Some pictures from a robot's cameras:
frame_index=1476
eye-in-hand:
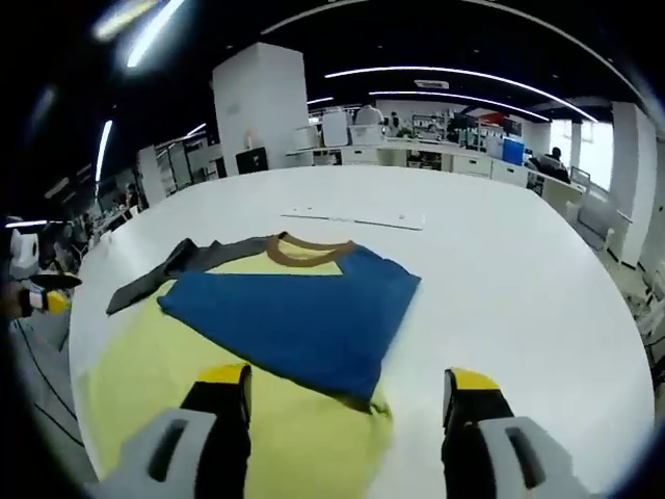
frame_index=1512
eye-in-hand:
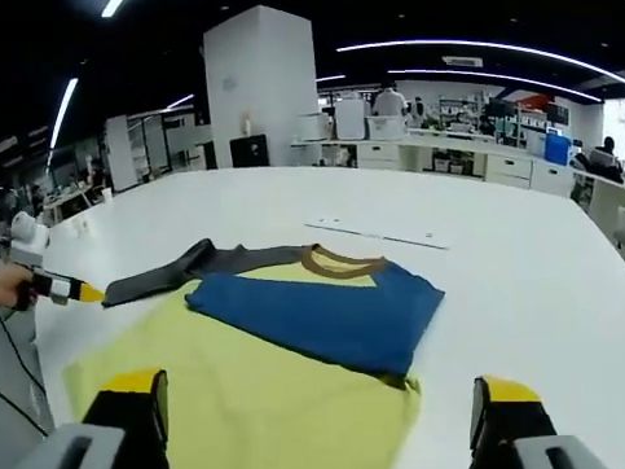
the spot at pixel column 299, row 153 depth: 117.8 inches
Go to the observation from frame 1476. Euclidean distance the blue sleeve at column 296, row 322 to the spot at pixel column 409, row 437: 5.5 inches
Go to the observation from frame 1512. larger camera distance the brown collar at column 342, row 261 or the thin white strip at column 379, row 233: The thin white strip
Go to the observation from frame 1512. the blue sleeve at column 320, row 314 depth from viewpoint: 12.2 inches
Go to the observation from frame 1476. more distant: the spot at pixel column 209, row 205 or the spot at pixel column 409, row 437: The spot at pixel column 209, row 205
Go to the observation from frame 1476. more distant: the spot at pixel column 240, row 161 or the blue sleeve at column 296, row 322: The spot at pixel column 240, row 161
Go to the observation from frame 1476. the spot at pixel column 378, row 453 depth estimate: 4.1 inches
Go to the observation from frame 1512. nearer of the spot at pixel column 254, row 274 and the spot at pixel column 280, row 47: The spot at pixel column 254, row 274
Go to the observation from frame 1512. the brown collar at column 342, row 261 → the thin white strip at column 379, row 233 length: 5.2 inches
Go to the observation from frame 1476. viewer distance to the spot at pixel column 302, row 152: 90.9 inches
